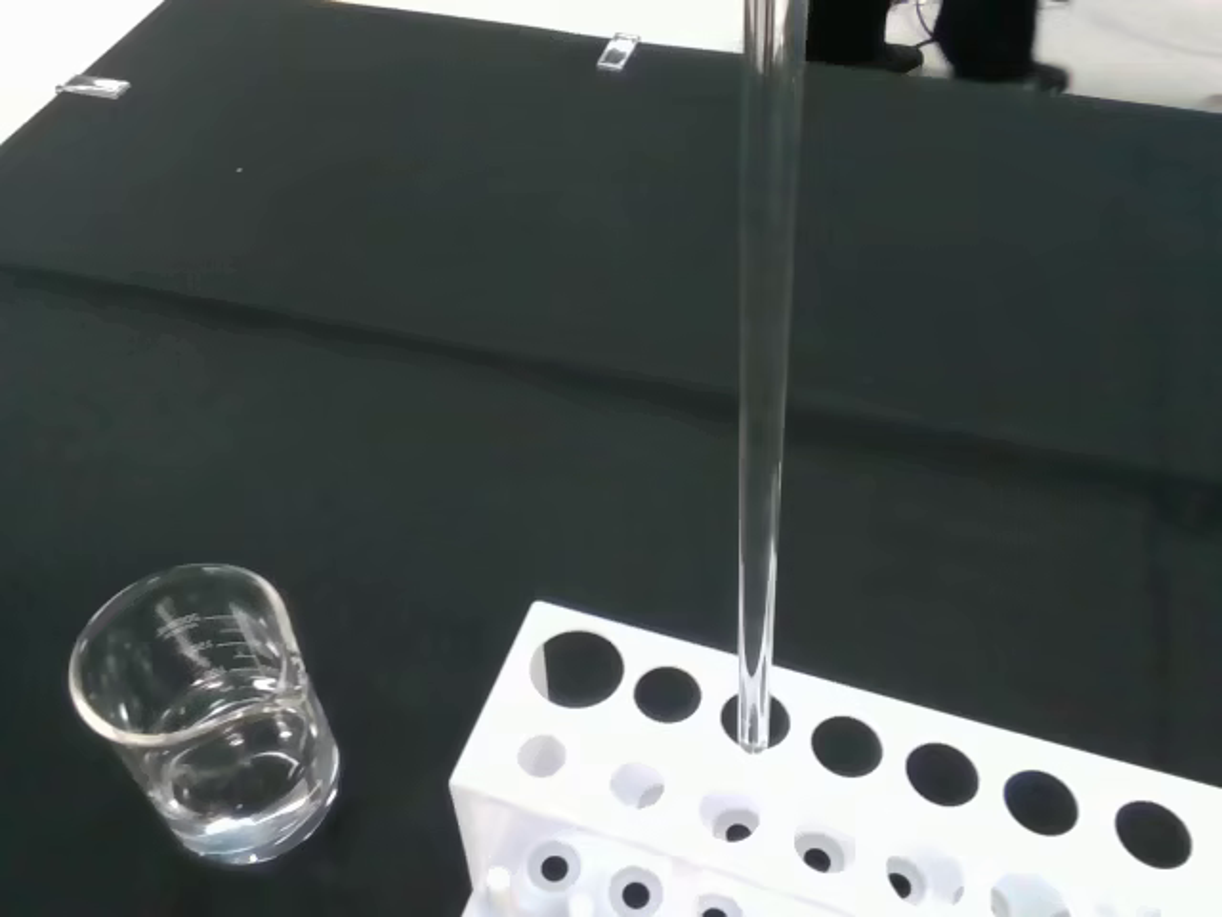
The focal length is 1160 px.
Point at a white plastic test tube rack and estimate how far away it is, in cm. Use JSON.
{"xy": [888, 807], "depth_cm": 35.1}
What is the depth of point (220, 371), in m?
0.613
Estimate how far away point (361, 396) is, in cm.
59.9
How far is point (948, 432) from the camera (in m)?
0.574
